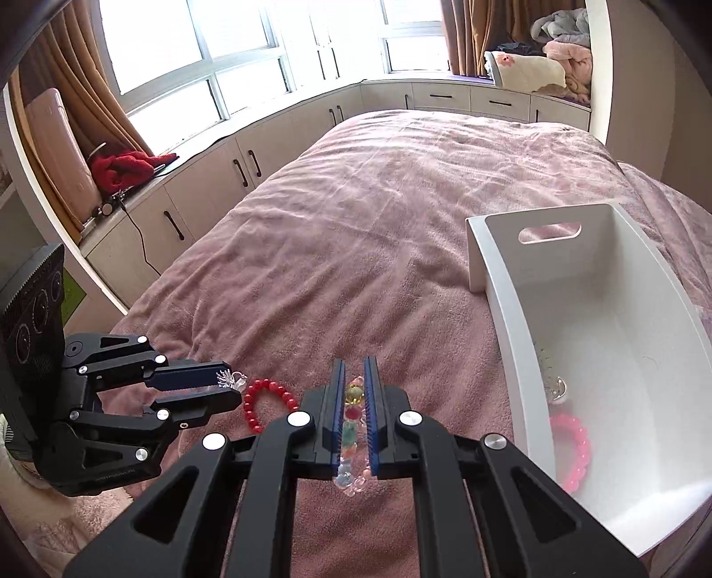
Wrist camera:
pixel of the brooch:
<229, 379>
the spot at <314, 75> camera distance:
183.9 cm
the spot at <270, 144> camera depth:
103.5 cm
